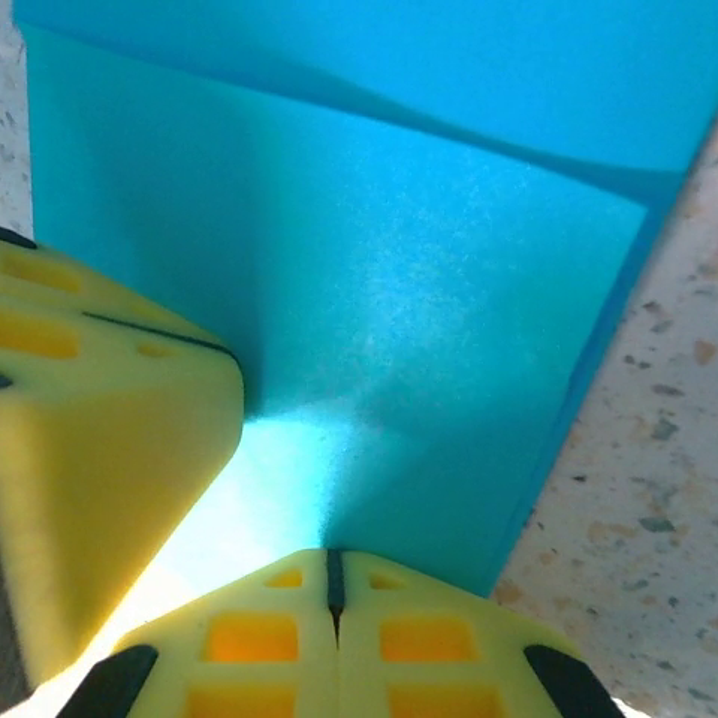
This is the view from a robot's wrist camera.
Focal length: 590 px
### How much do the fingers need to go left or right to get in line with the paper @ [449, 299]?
For the paper @ [449, 299]: 1.2cm to the right.

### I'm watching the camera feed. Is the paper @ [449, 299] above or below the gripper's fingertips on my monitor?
In the image, the paper @ [449, 299] is above the gripper's fingertips.

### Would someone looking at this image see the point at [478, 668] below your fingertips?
Yes.

